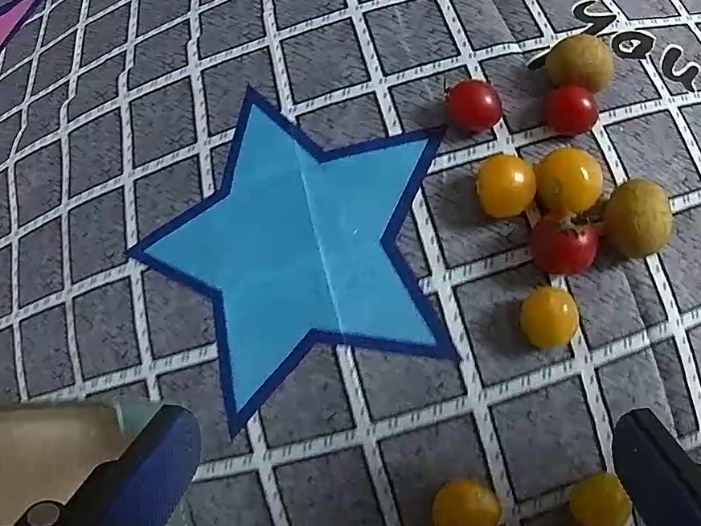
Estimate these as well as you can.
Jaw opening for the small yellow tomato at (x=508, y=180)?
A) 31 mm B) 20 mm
B

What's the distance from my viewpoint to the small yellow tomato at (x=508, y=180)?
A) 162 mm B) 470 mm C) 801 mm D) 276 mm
A

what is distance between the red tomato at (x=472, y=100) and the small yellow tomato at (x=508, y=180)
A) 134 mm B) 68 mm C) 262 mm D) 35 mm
D

